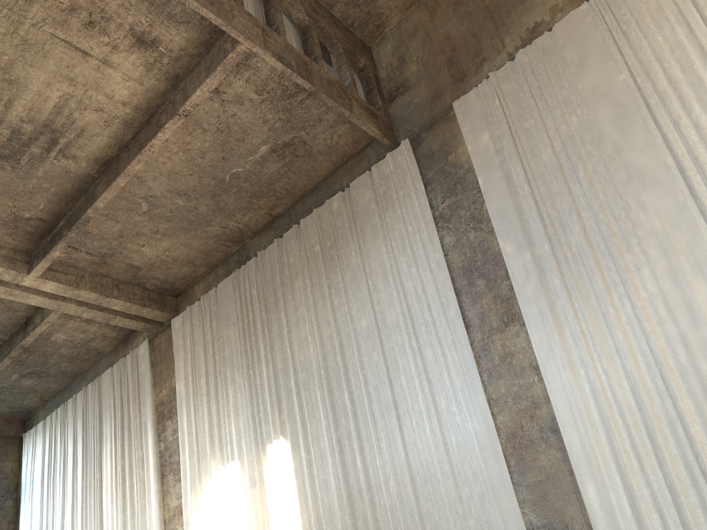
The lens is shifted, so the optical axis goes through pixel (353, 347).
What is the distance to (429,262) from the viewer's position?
1009cm

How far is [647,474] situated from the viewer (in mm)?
7178

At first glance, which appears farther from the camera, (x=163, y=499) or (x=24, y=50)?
(x=163, y=499)

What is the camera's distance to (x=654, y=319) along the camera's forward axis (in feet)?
24.8

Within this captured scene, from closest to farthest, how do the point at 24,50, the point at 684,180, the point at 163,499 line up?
the point at 684,180, the point at 24,50, the point at 163,499

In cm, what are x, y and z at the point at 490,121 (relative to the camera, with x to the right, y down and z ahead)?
(223, -368, 988)

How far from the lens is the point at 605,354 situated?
7815mm

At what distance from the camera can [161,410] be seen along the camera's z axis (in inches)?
591

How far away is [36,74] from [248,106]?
330 cm

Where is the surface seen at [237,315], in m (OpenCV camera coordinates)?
(-2.56, -0.71, 13.43)

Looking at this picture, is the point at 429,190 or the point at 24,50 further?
the point at 429,190

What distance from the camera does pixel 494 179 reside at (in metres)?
9.56

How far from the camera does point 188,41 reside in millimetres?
9269

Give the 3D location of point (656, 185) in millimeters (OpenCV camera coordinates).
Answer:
(3916, -2092, 7847)

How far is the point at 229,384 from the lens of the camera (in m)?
13.1

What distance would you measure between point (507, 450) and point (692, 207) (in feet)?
13.0

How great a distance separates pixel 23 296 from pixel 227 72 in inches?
294

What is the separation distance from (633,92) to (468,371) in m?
4.48

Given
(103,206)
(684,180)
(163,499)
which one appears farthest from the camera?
(163,499)

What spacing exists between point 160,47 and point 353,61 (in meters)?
4.10

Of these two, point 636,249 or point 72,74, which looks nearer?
point 636,249

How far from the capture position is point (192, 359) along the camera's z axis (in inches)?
561

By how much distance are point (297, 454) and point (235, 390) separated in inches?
97.5
